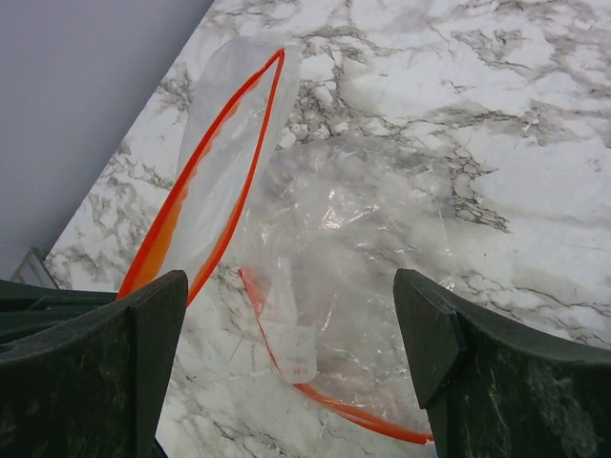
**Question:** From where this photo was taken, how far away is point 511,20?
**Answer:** 0.361 m

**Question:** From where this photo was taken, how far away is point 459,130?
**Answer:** 0.353 m

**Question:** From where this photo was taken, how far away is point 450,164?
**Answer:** 0.347 m

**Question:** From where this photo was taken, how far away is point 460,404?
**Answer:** 0.089 m

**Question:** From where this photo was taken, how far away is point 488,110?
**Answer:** 0.346 m

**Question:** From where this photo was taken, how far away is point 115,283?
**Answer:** 0.507 m

